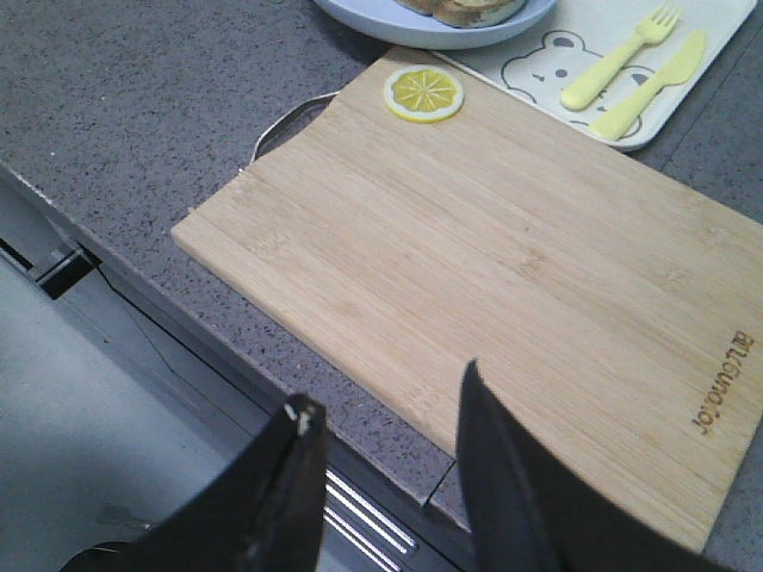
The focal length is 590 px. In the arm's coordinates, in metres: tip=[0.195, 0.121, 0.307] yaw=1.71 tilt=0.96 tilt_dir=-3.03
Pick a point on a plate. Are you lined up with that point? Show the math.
Plate: at (385, 20)
Going straight down, the gripper lands at: (376, 569)
Error right in the picture ≈ 0.007 m
Error up in the picture ≈ 0.342 m
Picture right, in the arm's axes = (cos(yaw), sin(yaw)) = (cos(1.71), sin(1.71)) = (-0.139, 0.990)
Picture up, in the arm's axes = (-sin(yaw), cos(yaw)) = (-0.990, -0.139)
Move = error right * picture right + error up * picture up = 0.007 * (-0.139, 0.990) + 0.342 * (-0.990, -0.139) = (-0.340, -0.041) m
Goal = tip + move = (0.195, 0.121) + (-0.340, -0.041) = (-0.145, 0.080) m
Distance to move = sqrt((-0.340)^2 + (-0.041)^2) = 0.342 m
Lined up (within 0.02 m)? 0.342 >= 0.02, so no
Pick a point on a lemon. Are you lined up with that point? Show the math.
Lemon: at (422, 94)
Going straight down, the gripper lands at: (376, 569)
Error right in the picture ≈ 0.034 m
Error up in the picture ≈ 0.306 m
Picture right, in the arm's axes = (cos(yaw), sin(yaw)) = (cos(1.71), sin(1.71)) = (-0.139, 0.990)
Picture up, in the arm's axes = (-sin(yaw), cos(yaw)) = (-0.990, -0.139)
Move = error right * picture right + error up * picture up = 0.034 * (-0.139, 0.990) + 0.306 * (-0.990, -0.139) = (-0.308, -0.009) m
Goal = tip + move = (0.195, 0.121) + (-0.308, -0.009) = (-0.113, 0.112) m
Distance to move = sqrt((-0.308)^2 + (-0.009)^2) = 0.308 m
Lined up (within 0.02 m)? 0.308 >= 0.02, so no
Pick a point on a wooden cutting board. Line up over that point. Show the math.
Wooden cutting board: at (489, 235)
Going straight down, the gripper lands at: (376, 569)
Error right in the picture ≈ 0.070 m
Error up in the picture ≈ 0.186 m
Picture right, in the arm's axes = (cos(yaw), sin(yaw)) = (cos(1.71), sin(1.71)) = (-0.139, 0.990)
Picture up, in the arm's axes = (-sin(yaw), cos(yaw)) = (-0.990, -0.139)
Move = error right * picture right + error up * picture up = 0.070 * (-0.139, 0.990) + 0.186 * (-0.990, -0.139) = (-0.194, 0.043) m
Goal = tip + move = (0.195, 0.121) + (-0.194, 0.043) = (0.001, 0.164) m
Distance to move = sqrt((-0.194)^2 + 0.043^2) = 0.199 m
Lined up before the move (within 0.02 m)? 0.199 >= 0.02, so no
